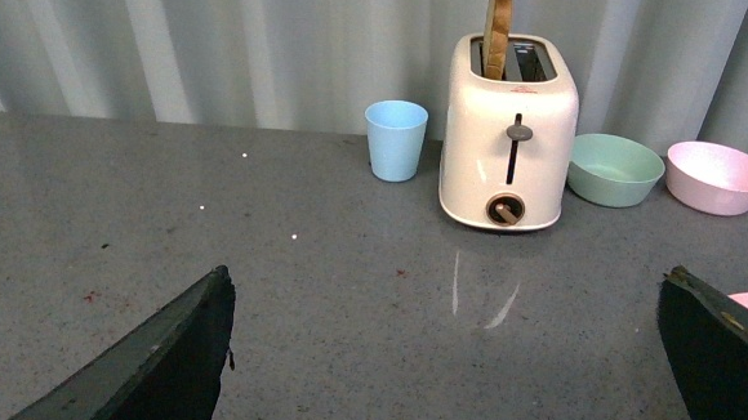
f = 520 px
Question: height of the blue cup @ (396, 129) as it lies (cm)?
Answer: It's 8.0 cm tall.

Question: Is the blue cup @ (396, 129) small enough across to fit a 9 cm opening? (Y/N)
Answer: Y.

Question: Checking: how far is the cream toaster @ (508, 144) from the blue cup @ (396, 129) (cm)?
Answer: I get 15.4 cm.

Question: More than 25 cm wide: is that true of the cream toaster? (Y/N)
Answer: N.

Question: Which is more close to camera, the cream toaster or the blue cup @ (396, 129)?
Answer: The cream toaster is closer.

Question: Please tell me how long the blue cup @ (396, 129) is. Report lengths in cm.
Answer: I'd guess 10.6 cm.

